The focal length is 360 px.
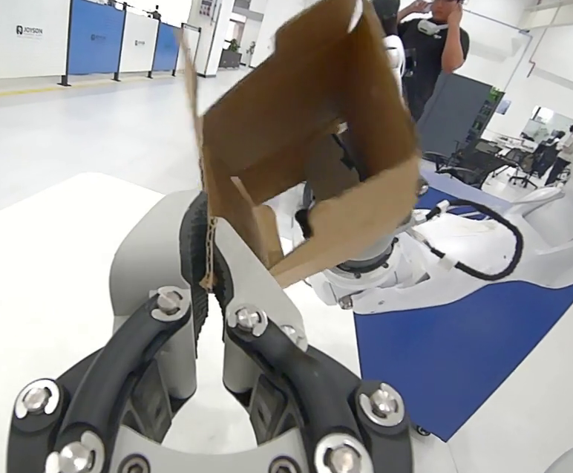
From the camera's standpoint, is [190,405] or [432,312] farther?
[432,312]

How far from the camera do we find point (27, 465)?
56 millimetres

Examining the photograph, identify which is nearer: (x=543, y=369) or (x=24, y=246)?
(x=24, y=246)

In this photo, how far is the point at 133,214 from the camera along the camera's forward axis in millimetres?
628

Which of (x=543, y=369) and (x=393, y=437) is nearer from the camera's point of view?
(x=393, y=437)

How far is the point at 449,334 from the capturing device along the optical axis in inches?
44.45

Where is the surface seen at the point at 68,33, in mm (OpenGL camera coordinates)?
(-2473, 2365, -3565)

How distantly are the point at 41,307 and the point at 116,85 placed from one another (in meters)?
5.267

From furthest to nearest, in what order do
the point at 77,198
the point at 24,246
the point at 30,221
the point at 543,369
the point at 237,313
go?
the point at 543,369, the point at 77,198, the point at 30,221, the point at 24,246, the point at 237,313

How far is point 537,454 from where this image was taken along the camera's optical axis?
149.9cm

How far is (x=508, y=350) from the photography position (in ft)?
3.683

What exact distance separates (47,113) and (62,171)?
128.6cm

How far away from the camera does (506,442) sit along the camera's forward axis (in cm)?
149.5

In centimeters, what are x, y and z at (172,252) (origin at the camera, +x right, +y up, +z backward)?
(-3.2, -0.5, -9.7)

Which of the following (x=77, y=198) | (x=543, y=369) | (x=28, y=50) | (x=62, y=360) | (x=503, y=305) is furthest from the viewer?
(x=28, y=50)

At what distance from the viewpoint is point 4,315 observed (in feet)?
1.124

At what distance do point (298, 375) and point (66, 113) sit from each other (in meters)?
3.821

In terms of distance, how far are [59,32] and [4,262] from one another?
437.6 cm

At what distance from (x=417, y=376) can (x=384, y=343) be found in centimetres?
15.3

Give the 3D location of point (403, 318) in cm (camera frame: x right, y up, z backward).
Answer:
(33.7, -23.9, -113.5)

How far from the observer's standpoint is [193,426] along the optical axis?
33.8 cm

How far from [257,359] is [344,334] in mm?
496

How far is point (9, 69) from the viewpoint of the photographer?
295.2 centimetres
